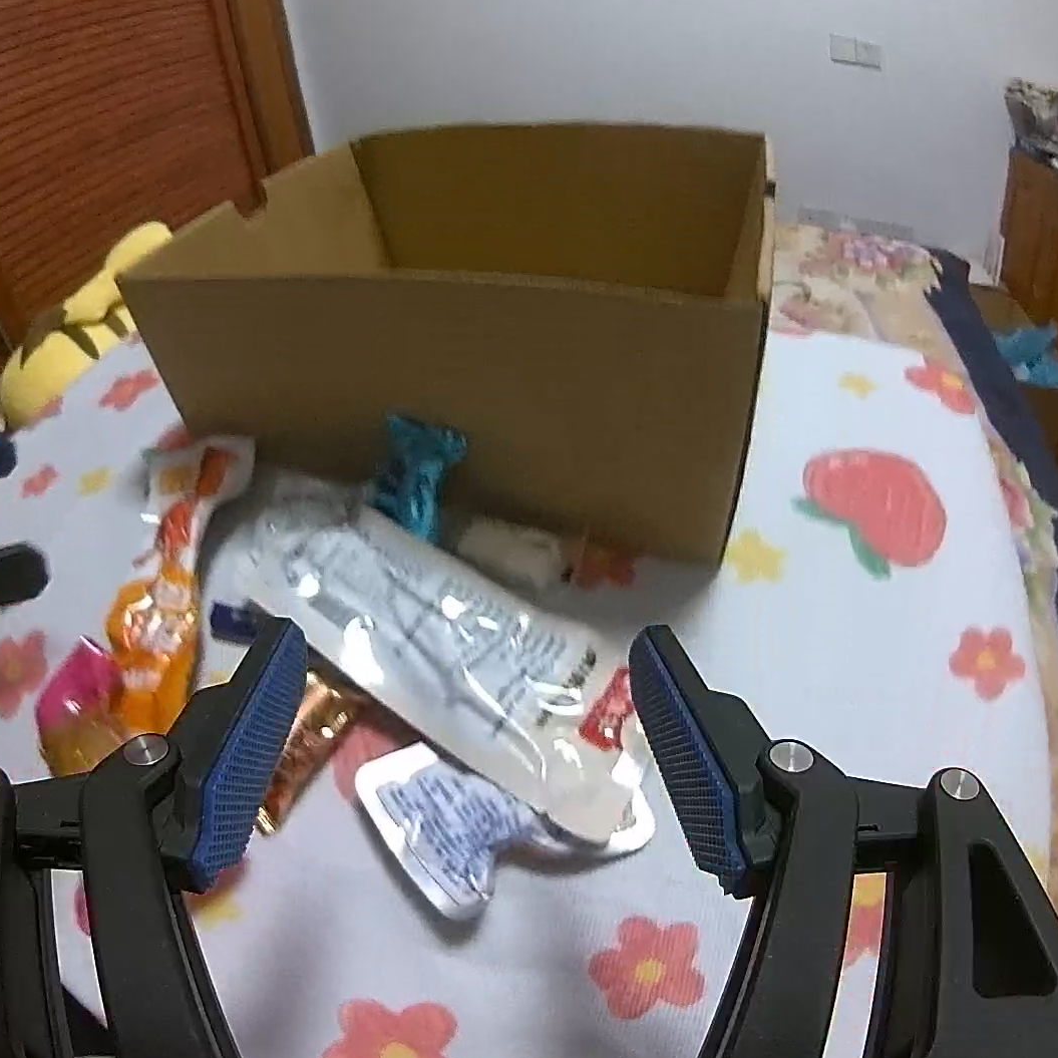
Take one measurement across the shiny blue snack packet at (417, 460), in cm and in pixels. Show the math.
Real size: about 4.3 cm
Edges: (397, 524), (430, 423)
Size in pixels = sqrt((430 - 397)^2 + (524 - 423)^2) = 106 px
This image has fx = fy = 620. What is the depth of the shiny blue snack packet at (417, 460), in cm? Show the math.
Distance = focal length * real size / size in pixels = 620 * 4.3 / 106 = 25.2 cm
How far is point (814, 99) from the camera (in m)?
1.446
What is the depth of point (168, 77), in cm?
92.0
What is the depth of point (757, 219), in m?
0.237
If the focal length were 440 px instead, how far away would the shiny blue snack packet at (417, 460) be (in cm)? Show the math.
Distance = focal length * real size / size in pixels = 440 * 4.3 / 106 = 17.8 cm
